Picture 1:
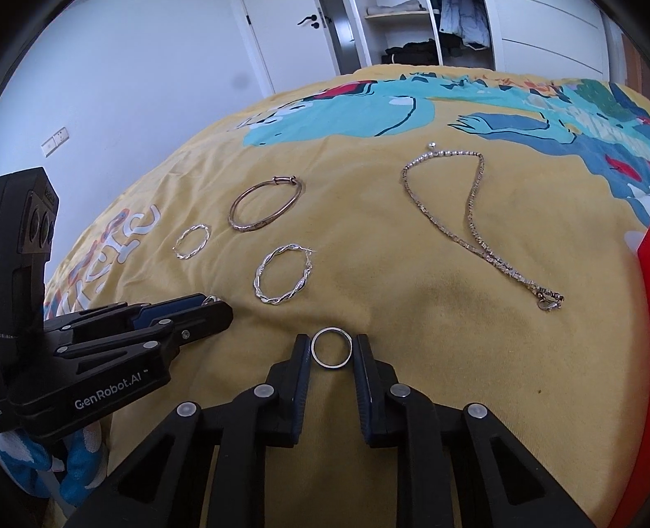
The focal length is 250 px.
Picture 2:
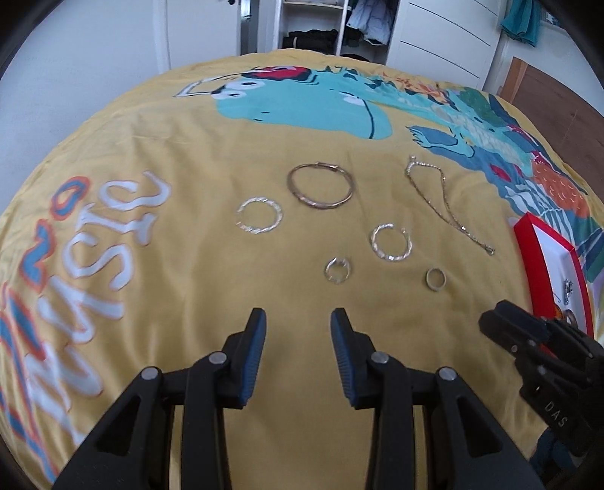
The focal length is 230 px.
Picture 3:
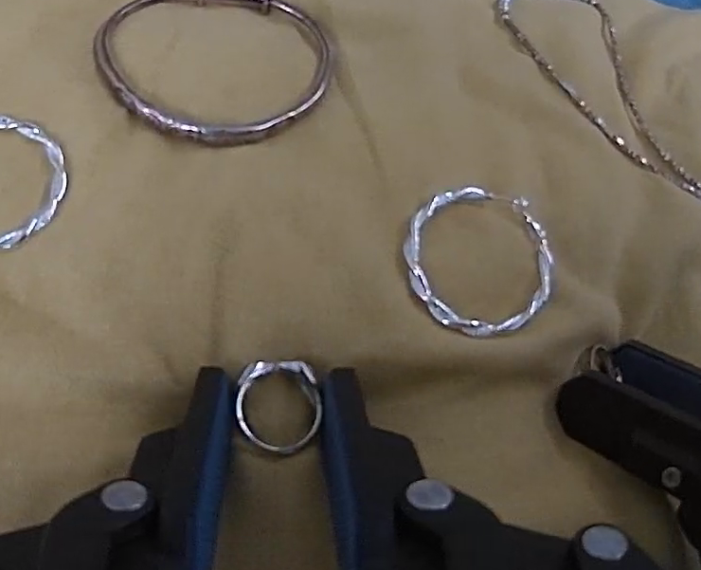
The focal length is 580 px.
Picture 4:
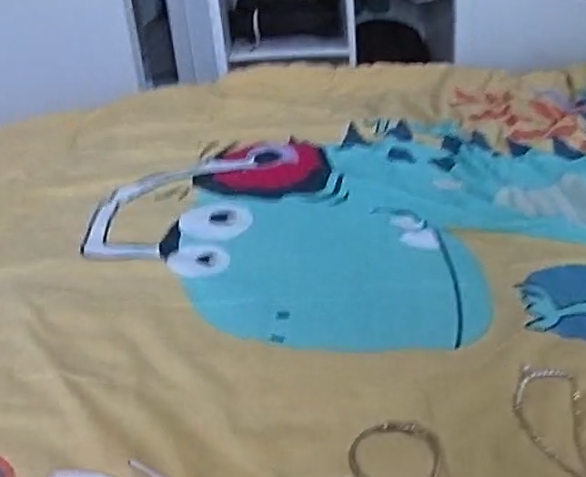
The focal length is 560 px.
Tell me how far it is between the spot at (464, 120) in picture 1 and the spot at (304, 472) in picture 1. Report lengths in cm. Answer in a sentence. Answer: The Euclidean distance from the spot at (464, 120) in picture 1 to the spot at (304, 472) in picture 1 measures 34.2cm.
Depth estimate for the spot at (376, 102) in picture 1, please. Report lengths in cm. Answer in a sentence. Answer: The camera sees the spot at (376, 102) in picture 1 at a depth of 36.0cm.
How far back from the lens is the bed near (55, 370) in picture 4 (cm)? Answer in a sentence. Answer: Along the camera's viewing axis, the bed near (55, 370) in picture 4 is 47.0cm out.
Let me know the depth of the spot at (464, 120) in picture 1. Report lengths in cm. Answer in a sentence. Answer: Measured from the camera, the spot at (464, 120) in picture 1 is 23.3cm away.
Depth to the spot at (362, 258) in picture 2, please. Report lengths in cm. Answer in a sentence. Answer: The spot at (362, 258) in picture 2 sits 18.9cm from the camera.
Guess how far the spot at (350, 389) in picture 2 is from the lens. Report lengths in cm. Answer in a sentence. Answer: The z-distance from the camera to the spot at (350, 389) in picture 2 is 7.1cm.
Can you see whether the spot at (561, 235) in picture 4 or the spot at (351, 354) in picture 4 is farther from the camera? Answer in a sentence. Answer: Measured from the camera, the farther of the spot at (561, 235) in picture 4 and the spot at (351, 354) in picture 4 is the spot at (561, 235) in picture 4.
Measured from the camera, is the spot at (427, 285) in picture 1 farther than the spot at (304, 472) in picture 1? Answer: Yes.
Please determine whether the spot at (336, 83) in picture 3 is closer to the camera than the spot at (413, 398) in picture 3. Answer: No.
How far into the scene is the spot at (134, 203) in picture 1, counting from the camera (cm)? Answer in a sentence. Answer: The z-distance from the camera to the spot at (134, 203) in picture 1 is 36.9cm.
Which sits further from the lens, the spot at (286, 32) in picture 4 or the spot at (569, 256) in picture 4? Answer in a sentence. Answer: Seen from the camera, of the spot at (569, 256) in picture 4 and the spot at (286, 32) in picture 4 the further one is the spot at (286, 32) in picture 4.
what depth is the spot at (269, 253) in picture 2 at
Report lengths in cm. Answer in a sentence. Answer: From where the picture was taken, the spot at (269, 253) in picture 2 is about 18.4cm away.
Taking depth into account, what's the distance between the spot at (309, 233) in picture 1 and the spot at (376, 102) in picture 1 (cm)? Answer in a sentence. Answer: The 3D distance between the spot at (309, 233) in picture 1 and the spot at (376, 102) in picture 1 comes to 33.5cm.
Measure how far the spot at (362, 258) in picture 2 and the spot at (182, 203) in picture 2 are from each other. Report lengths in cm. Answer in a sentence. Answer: The distance of the spot at (362, 258) in picture 2 from the spot at (182, 203) in picture 2 is about 17.5cm.
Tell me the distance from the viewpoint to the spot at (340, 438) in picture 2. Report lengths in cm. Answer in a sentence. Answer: The depth of the spot at (340, 438) in picture 2 is 10.8cm.
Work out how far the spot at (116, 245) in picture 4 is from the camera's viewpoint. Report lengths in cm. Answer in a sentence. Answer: Looking through the camera, the spot at (116, 245) in picture 4 is about 65.8cm away.
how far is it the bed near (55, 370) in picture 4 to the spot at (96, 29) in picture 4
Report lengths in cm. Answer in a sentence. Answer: Measured in 3D, the distance from the bed near (55, 370) in picture 4 to the spot at (96, 29) in picture 4 is 153.1cm.
